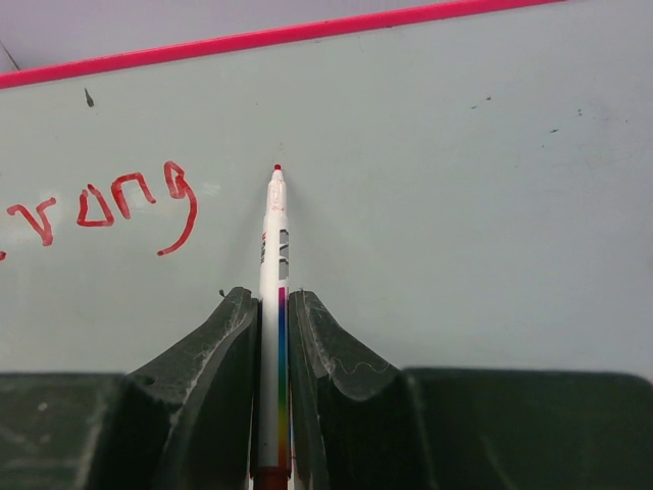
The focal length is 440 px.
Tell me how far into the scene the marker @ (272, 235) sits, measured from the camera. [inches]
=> ~6.2 in
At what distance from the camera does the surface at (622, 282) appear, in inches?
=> ~8.6 in
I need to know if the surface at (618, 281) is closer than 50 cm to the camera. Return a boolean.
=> True
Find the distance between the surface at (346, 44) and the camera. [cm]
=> ~17.5 cm
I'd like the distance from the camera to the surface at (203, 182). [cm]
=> ~19.7 cm
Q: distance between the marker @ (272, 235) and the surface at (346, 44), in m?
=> ~0.082 m
